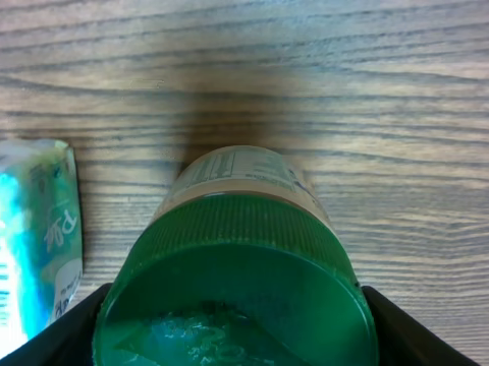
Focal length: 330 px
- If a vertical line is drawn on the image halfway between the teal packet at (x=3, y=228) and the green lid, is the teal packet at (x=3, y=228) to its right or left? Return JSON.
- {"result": "left"}
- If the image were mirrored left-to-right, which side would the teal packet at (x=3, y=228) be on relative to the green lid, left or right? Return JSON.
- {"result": "right"}
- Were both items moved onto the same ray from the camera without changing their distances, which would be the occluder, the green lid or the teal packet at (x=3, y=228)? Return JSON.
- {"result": "the green lid"}
